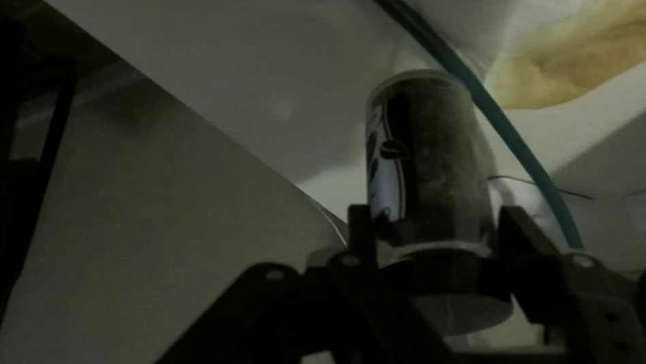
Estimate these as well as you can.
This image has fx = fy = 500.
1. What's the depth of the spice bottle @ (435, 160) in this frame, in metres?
0.158 metres
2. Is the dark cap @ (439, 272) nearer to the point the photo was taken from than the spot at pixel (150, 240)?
yes
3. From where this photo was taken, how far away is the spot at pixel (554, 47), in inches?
9.1 inches
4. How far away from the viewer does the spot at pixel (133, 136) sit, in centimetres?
115.2 centimetres
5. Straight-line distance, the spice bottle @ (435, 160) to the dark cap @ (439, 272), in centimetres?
3.8 centimetres
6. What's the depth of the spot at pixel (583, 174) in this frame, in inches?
13.8 inches
